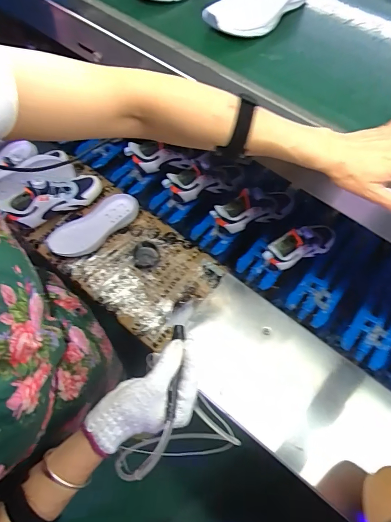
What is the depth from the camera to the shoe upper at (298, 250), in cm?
79.6
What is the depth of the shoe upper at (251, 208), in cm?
83.4
